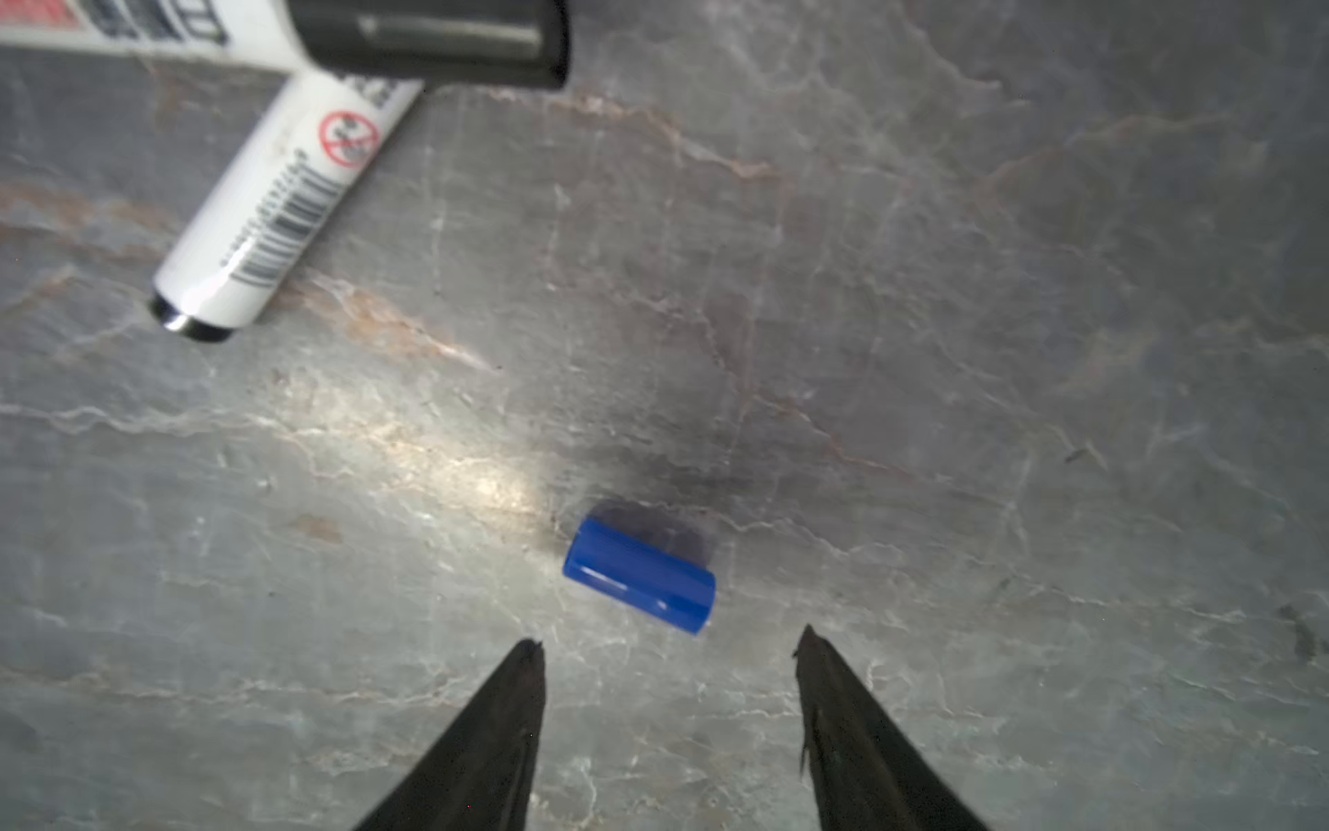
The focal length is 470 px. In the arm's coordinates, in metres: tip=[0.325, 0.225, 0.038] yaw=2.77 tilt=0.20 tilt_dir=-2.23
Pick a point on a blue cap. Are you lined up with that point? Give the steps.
Blue cap: pixel (641, 575)
Spot straight below the gripper: (664, 621)
Gap right in the image ≈ -0.006 m
Gap up in the image ≈ 0.010 m
Image right, in the arm's axes = (cos(yaw), sin(yaw)) = (cos(2.77), sin(2.77)) = (-0.932, 0.363)
Image up, in the arm's axes = (-sin(yaw), cos(yaw)) = (-0.363, -0.932)
Move = gap right × image right + gap up × image up = -0.006 × (-0.932, 0.363) + 0.010 × (-0.363, -0.932) = (0.002, -0.011) m
Target = tip + move = (0.325, 0.225) + (0.002, -0.011) = (0.327, 0.214) m
Distance to move = √(0.002² + (-0.011)²) = 0.011 m
Lined up (within 0.02 m)? 0.011 < 0.02, so yes
